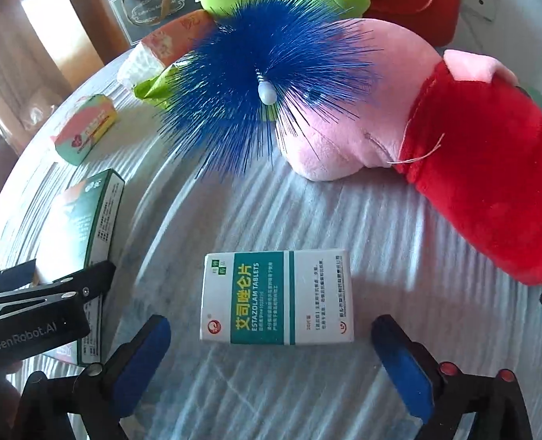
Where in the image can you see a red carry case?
(407,5)

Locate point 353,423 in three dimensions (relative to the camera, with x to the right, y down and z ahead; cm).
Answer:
(3.5, 8.3, 7.0)

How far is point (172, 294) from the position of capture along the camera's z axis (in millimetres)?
109

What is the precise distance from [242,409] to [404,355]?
6.9cm

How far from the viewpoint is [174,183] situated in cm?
14.3

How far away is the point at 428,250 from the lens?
0.337 feet

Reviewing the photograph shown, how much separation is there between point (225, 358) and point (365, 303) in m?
0.066

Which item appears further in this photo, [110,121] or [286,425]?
[110,121]

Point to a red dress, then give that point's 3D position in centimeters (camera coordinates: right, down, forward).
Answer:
(454, 141), at (7.3, -3.4, 7.5)

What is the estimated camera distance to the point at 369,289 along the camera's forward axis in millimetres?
99

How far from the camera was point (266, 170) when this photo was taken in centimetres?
13.8

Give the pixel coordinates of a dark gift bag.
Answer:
[149,5]

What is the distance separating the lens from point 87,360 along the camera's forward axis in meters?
0.088

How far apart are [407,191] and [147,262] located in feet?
0.485

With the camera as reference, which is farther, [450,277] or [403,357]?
[450,277]

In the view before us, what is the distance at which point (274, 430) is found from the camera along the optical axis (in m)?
0.073

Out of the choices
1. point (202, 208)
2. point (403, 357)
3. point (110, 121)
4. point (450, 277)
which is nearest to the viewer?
point (403, 357)

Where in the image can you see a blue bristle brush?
[264,81]

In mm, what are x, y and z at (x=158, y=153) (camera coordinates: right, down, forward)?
(-81, -50, 160)

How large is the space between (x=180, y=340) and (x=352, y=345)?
0.253 ft

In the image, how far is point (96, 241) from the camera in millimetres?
123
